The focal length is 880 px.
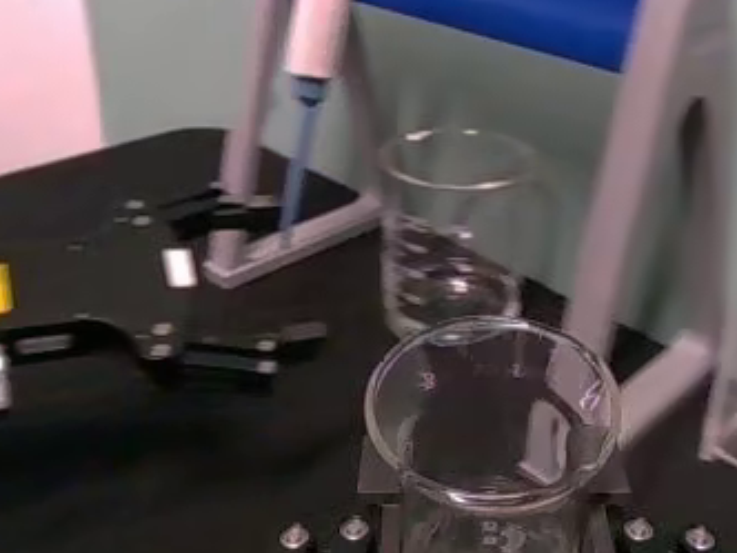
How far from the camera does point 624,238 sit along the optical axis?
381 millimetres

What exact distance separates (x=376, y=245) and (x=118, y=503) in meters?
0.28

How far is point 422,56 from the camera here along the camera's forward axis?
620 mm

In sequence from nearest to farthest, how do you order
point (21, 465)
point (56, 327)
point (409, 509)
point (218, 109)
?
1. point (409, 509)
2. point (56, 327)
3. point (21, 465)
4. point (218, 109)

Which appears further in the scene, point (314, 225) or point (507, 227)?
point (314, 225)

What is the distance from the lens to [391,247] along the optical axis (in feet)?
1.72

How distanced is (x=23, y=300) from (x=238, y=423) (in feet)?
0.54

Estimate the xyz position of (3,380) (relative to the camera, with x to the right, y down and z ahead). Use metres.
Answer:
(-0.134, 0.038, 0.343)

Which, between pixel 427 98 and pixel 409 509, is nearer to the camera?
pixel 409 509

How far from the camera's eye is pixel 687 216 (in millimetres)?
453

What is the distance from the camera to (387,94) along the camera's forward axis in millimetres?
664

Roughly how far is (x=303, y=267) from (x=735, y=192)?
0.981ft

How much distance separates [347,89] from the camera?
62.6 centimetres

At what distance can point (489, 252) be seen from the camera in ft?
1.68

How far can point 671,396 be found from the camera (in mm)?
479

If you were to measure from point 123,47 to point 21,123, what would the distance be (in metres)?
0.15

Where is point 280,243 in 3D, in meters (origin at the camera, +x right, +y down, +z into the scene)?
(-0.061, -0.025, 0.635)

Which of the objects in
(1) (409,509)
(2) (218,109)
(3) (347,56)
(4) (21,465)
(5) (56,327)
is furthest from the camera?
(2) (218,109)

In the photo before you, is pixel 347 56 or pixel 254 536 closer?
pixel 254 536

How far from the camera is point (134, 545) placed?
0.42m

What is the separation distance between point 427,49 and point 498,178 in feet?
0.45

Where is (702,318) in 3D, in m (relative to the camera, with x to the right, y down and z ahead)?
(0.194, 0.025, 0.496)

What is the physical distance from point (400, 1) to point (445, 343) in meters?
0.34
